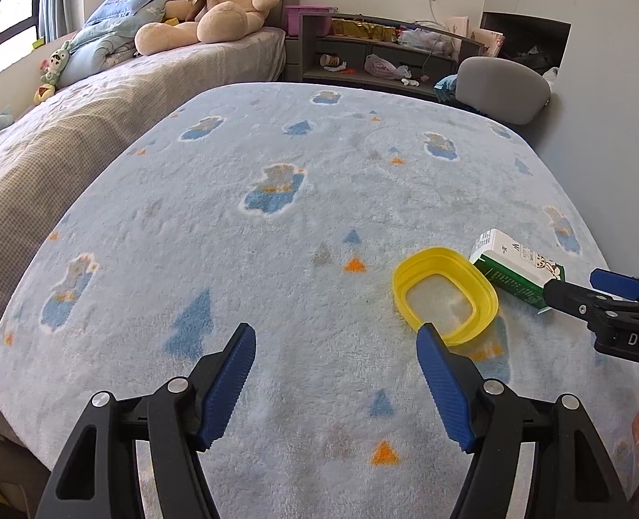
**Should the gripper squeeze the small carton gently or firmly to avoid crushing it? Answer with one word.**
Gently

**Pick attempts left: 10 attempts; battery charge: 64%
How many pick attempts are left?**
There are 10 attempts left.

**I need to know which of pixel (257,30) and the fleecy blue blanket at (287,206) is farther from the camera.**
pixel (257,30)

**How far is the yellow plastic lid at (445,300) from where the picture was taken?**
190 mm

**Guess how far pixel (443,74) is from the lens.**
1189 mm

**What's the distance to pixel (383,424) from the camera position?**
136 mm

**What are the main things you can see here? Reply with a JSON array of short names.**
["light blue fleecy blanket", "yellow ring-shaped lid", "small white and green box", "black gripper fingers with blue pads", "bed", "stuffed toy", "shelf", "grey chair back"]

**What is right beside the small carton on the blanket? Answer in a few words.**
A yellow ring-shaped lid

